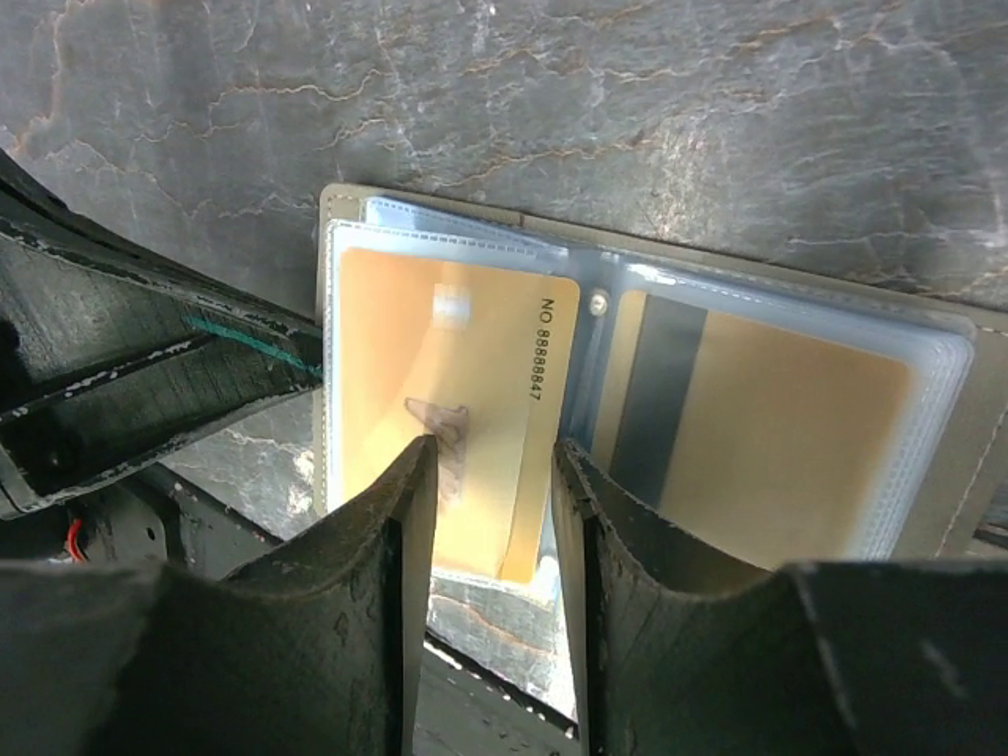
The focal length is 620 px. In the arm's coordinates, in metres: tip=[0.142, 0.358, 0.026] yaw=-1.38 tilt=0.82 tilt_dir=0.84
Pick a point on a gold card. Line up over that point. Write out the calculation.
Gold card: pixel (452, 347)
Going straight down, the gripper lands at: (500, 448)
Gap right in the image ≈ -0.012 m
Gap up in the image ≈ 0.025 m
Image right, in the arm's axes = (cos(yaw), sin(yaw)) = (cos(-1.38), sin(-1.38)) = (0.190, -0.982)
Image up, in the arm's axes = (-sin(yaw), cos(yaw)) = (0.982, 0.190)
Move = gap right × image right + gap up × image up = -0.012 × (0.190, -0.982) + 0.025 × (0.982, 0.190) = (0.022, 0.017) m
Goal = tip + move = (0.142, 0.358) + (0.022, 0.017) = (0.164, 0.375) m
Distance to move = √(0.022² + 0.017²) = 0.028 m
Lined up before moving (within 0.02 m)? 0.028 ≥ 0.02, so no
